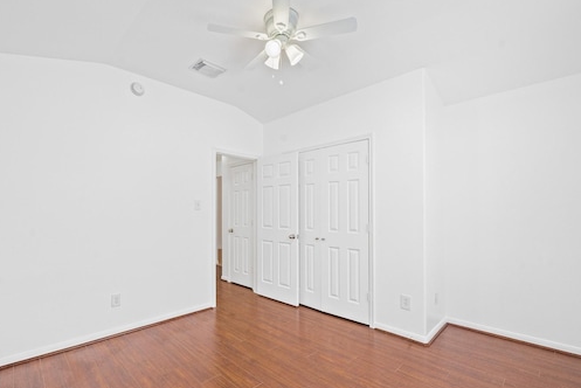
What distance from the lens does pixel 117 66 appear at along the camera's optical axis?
2705mm

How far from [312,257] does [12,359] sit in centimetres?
305

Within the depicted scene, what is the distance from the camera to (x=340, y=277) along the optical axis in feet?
10.7

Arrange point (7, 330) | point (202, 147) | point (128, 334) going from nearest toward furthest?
point (7, 330)
point (128, 334)
point (202, 147)

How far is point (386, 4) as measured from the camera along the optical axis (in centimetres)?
211

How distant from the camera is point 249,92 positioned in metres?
3.49

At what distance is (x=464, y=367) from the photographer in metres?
2.32

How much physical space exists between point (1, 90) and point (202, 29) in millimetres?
1741

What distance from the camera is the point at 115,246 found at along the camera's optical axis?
2609 mm

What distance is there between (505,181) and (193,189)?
135 inches

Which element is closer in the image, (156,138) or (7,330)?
(7,330)

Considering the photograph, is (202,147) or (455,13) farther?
(202,147)

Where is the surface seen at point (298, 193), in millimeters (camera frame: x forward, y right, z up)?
(3712, 75, -4)

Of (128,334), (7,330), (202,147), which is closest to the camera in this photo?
(7,330)

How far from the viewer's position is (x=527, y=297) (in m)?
2.90

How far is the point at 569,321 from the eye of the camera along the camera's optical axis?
8.84ft

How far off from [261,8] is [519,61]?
2.27 metres

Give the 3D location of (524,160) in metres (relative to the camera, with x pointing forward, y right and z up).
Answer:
(2.99, 2.28, 0.32)

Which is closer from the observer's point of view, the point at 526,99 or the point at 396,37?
the point at 396,37

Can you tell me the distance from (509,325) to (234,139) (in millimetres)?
3785

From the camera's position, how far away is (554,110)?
288cm

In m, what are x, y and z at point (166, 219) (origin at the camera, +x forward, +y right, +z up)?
(3.04, -1.47, -0.30)

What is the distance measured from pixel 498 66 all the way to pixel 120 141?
3.68m
